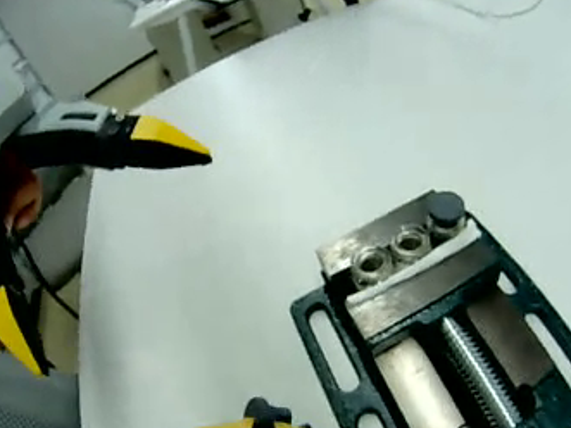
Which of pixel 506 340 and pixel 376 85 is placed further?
pixel 376 85

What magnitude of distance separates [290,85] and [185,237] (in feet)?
0.793

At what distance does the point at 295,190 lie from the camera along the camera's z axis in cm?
30.0

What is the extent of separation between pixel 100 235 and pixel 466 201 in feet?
1.142

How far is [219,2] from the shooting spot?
1.840 ft

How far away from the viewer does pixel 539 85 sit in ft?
0.983

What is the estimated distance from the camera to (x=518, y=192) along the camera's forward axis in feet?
0.742

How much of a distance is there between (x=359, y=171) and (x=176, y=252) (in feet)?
0.542

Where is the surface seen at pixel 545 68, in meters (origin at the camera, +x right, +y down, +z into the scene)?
(0.299, -0.172, 0.317)

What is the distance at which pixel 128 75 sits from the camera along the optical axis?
12.922ft

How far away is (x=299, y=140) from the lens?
34.7cm

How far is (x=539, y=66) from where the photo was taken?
0.322 m

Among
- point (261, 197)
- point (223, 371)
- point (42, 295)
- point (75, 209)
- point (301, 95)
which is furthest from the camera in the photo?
point (42, 295)

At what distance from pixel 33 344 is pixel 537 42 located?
57.9 centimetres

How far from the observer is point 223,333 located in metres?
0.228

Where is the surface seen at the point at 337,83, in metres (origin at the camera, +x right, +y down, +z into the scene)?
(0.061, -0.151, 0.404)

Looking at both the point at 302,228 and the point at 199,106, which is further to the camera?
the point at 199,106
